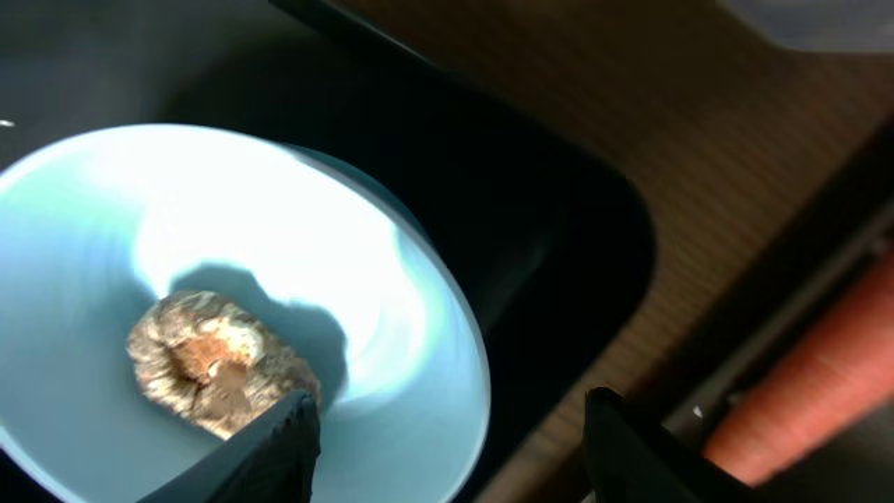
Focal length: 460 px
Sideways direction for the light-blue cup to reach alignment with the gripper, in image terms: right.
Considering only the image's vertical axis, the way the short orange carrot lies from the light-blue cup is down.
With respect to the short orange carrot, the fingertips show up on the left side of the frame.
